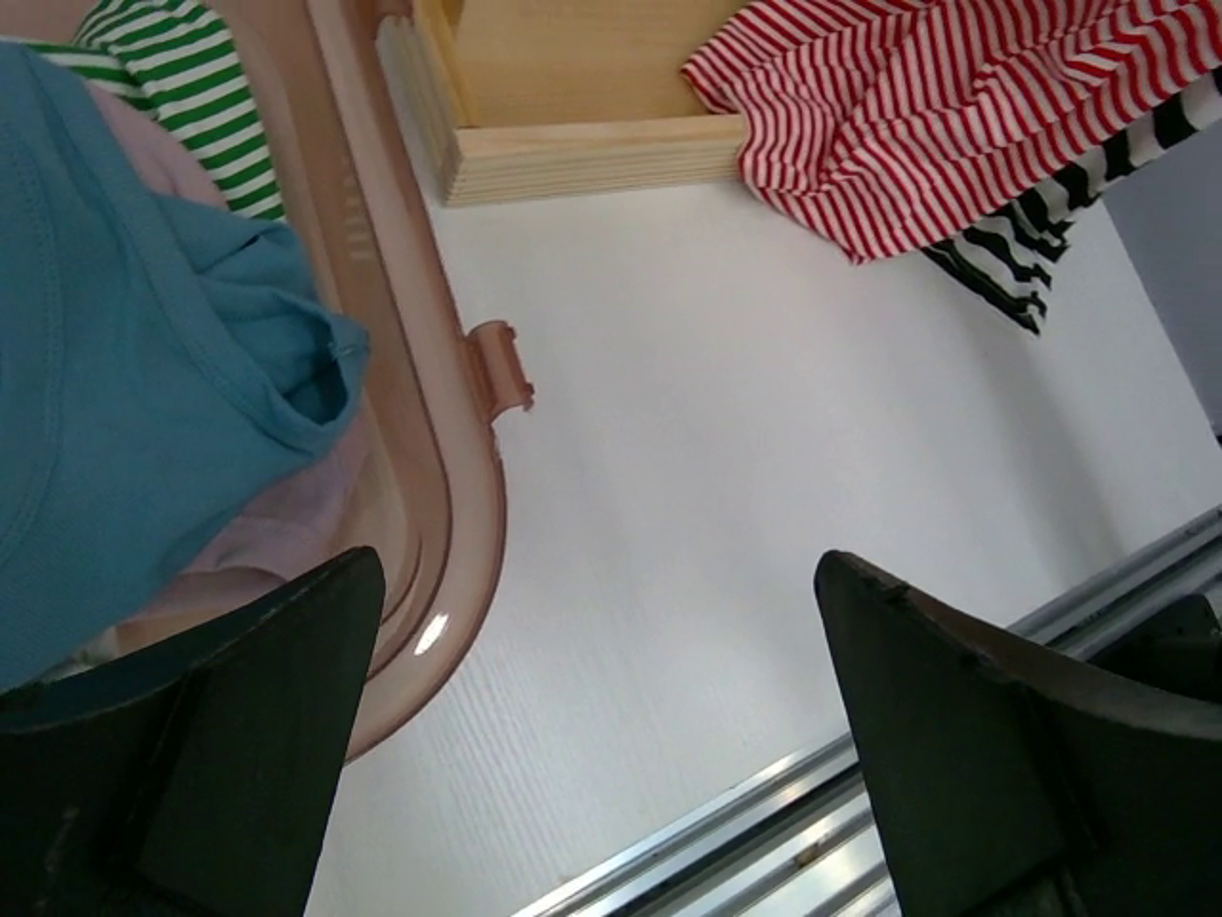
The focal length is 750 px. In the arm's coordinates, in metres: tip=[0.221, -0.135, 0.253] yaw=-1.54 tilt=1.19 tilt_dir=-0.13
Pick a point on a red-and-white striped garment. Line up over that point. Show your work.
Red-and-white striped garment: pixel (905, 115)
Where the gripper would land: (462, 620)
Offset right in the image ≈ 0.260 m
Offset up in the image ≈ 0.327 m
Image right, in the arm's axes = (cos(yaw), sin(yaw)) = (cos(-1.54), sin(-1.54)) = (0.031, -1.000)
Image up, in the arm's axes = (-sin(yaw), cos(yaw)) = (1.000, 0.031)
Move = offset right × image right + offset up × image up = 0.260 × (0.031, -1.000) + 0.327 × (1.000, 0.031) = (0.335, -0.250) m
Goal = tip + move = (0.221, -0.135) + (0.335, -0.250) = (0.556, -0.385) m
Distance to move = √(0.335² + (-0.250)²) = 0.418 m
Lined up before the move (within 0.02 m)? 0.418 ≥ 0.02, so no
